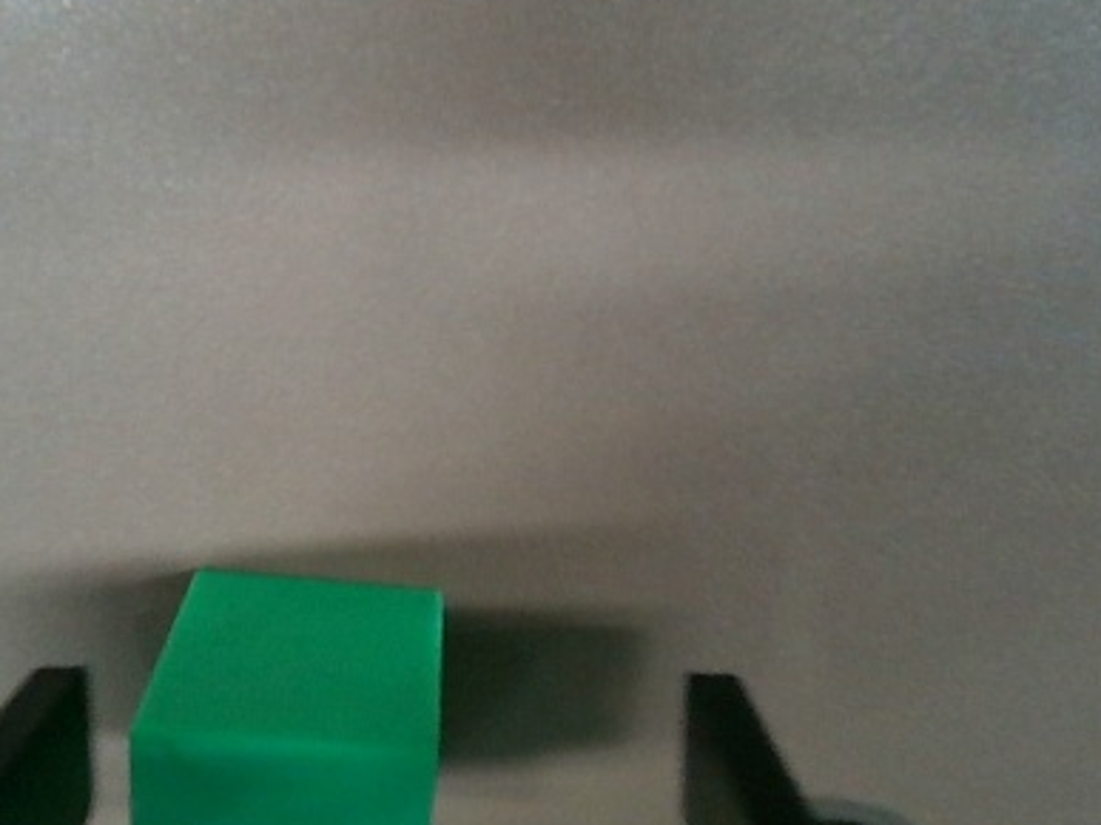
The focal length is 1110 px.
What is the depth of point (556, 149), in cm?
13.8
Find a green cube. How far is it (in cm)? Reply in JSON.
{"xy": [288, 712], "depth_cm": 12.9}
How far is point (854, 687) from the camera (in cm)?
16.1
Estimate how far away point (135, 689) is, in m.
0.163
